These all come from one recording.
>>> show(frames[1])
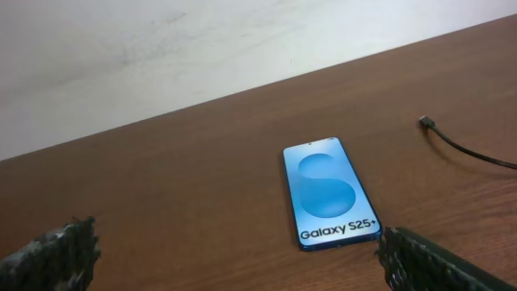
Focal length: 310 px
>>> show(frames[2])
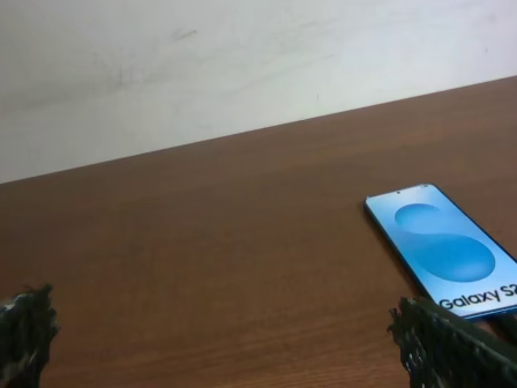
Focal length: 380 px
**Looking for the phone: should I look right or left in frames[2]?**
right

